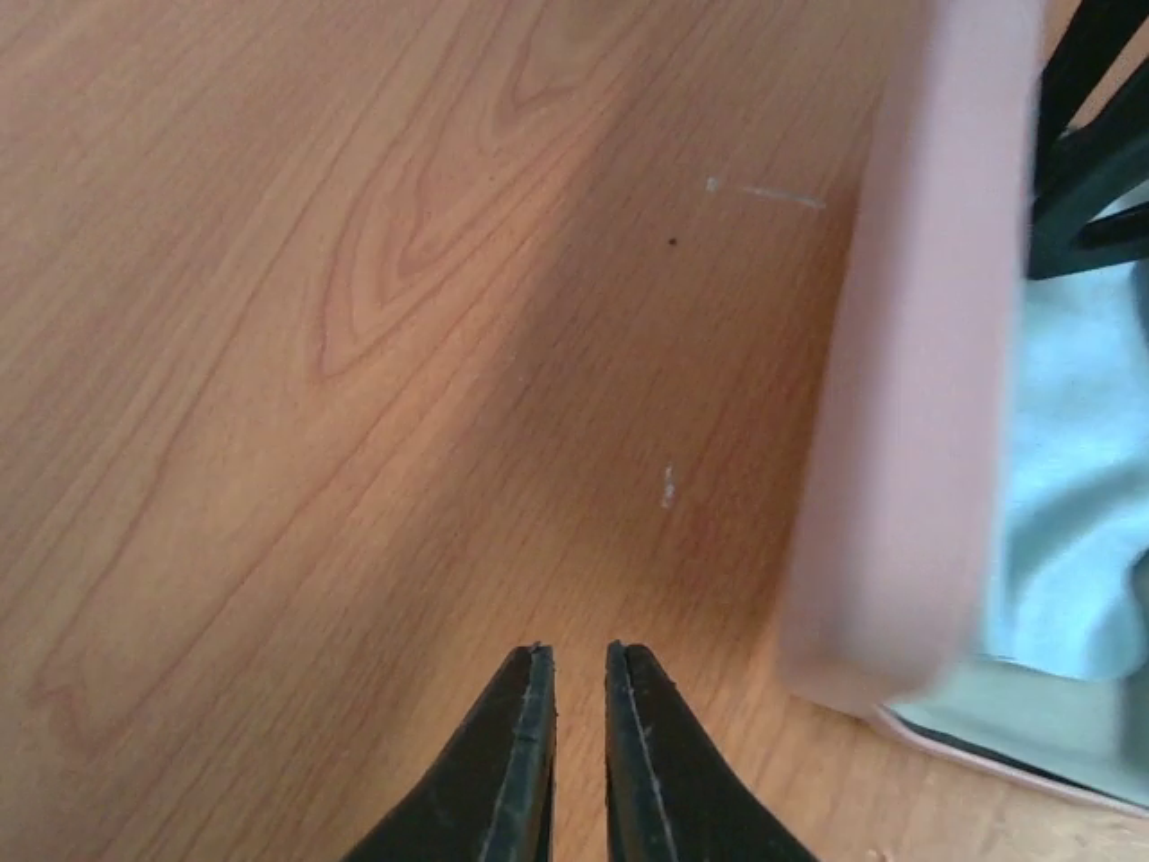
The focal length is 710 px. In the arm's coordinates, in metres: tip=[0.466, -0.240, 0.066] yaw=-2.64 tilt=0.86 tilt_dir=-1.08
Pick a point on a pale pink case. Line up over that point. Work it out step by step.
Pale pink case: at (894, 543)
Where the gripper would land: (577, 710)
Gap right in the image ≈ 0.035 m
Gap up in the image ≈ 0.013 m
Image right, in the arm's axes = (cos(yaw), sin(yaw)) = (cos(-2.64), sin(-2.64)) = (-0.877, -0.481)
Image up, in the arm's axes = (-sin(yaw), cos(yaw)) = (0.481, -0.877)
Move = gap right × image right + gap up × image up = 0.035 × (-0.877, -0.481) + 0.013 × (0.481, -0.877) = (-0.024, -0.028) m
Target = tip + move = (0.466, -0.240) + (-0.024, -0.028) = (0.442, -0.268) m
Length of the move = √((-0.024)² + (-0.028)²) = 0.037 m
Lined up before the move (within 0.02 m)? 0.037 ≥ 0.02, so no
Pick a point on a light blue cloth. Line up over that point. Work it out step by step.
Light blue cloth: at (1063, 615)
Where the gripper would land: (577, 710)
Gap right in the image ≈ 0.099 m
Gap up in the image ≈ 0.016 m
Image right, in the arm's axes = (cos(yaw), sin(yaw)) = (cos(-2.64), sin(-2.64)) = (-0.877, -0.481)
Image up, in the arm's axes = (-sin(yaw), cos(yaw)) = (0.481, -0.877)
Move = gap right × image right + gap up × image up = 0.099 × (-0.877, -0.481) + 0.016 × (0.481, -0.877) = (-0.079, -0.062) m
Target = tip + move = (0.466, -0.240) + (-0.079, -0.062) = (0.387, -0.302) m
Length of the move = √((-0.079)² + (-0.062)²) = 0.100 m
Lined up before the move (within 0.02 m)? 0.100 ≥ 0.02, so no
